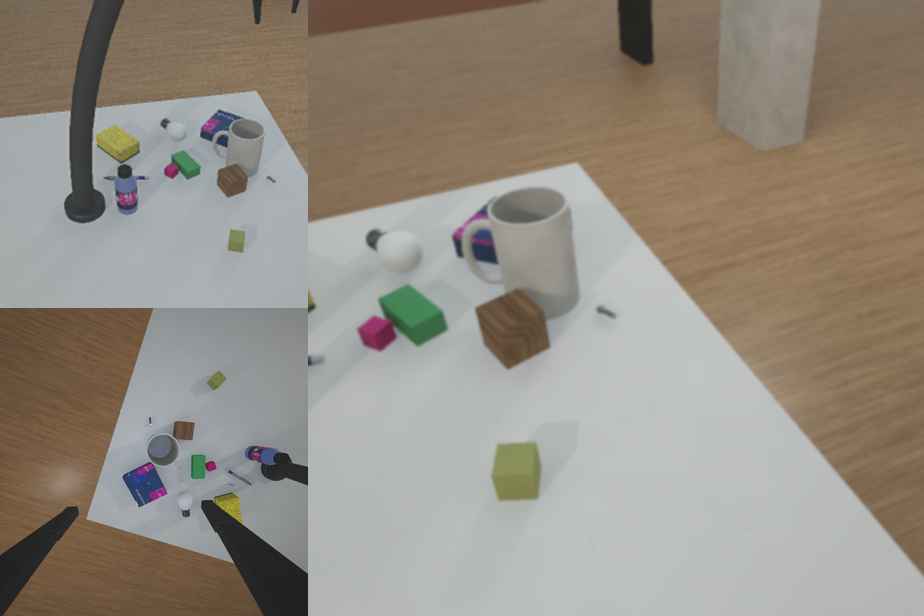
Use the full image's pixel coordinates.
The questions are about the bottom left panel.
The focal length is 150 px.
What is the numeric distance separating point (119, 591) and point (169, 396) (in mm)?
1620

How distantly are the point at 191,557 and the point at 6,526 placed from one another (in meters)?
1.479

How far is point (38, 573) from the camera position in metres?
1.226

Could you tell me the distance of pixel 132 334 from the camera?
0.918 m

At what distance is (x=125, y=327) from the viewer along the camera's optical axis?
2.981 feet

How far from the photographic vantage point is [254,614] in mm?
1419

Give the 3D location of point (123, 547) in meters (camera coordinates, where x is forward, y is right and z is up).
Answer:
(1.213, -0.244, -0.697)

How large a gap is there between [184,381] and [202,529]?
0.486m

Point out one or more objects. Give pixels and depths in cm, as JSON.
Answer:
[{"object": "cube", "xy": [184, 430], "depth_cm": 40.6}, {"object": "bottle", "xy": [266, 455], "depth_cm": 39.3}, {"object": "block", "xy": [198, 466], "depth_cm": 45.2}, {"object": "box", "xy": [144, 484], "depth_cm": 44.8}, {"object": "bulb", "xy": [185, 503], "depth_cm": 44.9}, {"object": "mug", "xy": [163, 450], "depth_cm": 45.9}]

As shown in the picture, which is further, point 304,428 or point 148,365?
point 304,428

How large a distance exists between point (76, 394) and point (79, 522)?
927 mm

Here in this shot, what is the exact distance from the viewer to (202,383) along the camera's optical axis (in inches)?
16.93

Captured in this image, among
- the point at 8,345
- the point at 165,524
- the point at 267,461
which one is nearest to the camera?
the point at 267,461

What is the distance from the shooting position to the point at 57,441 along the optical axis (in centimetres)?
102.5

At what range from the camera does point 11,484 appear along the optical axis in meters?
1.070

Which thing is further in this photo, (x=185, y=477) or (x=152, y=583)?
(x=152, y=583)

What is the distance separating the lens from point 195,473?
1.498 ft

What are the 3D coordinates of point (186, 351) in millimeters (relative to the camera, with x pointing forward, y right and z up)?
(412, 89, 305)
